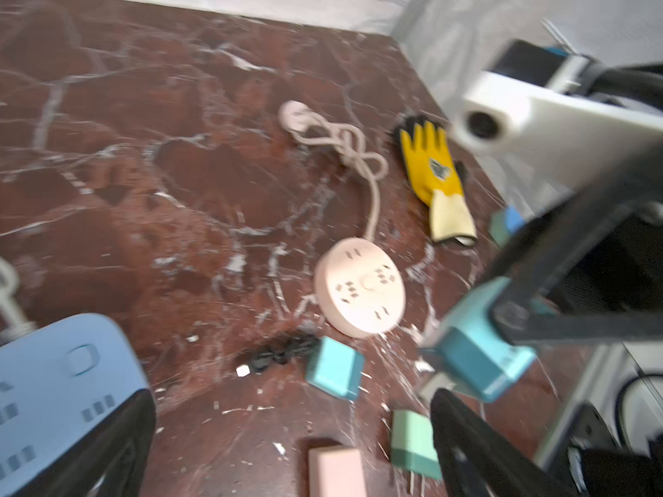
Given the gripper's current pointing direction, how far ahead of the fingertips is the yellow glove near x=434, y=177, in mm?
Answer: 374
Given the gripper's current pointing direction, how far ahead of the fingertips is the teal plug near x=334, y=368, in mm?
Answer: 117
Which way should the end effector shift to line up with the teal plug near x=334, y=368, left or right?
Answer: right
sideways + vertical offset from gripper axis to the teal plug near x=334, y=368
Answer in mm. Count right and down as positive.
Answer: (39, 118)
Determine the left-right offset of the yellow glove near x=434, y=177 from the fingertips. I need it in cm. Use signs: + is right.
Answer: 22.3
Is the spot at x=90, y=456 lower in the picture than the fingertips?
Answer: yes
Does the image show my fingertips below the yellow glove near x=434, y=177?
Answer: yes
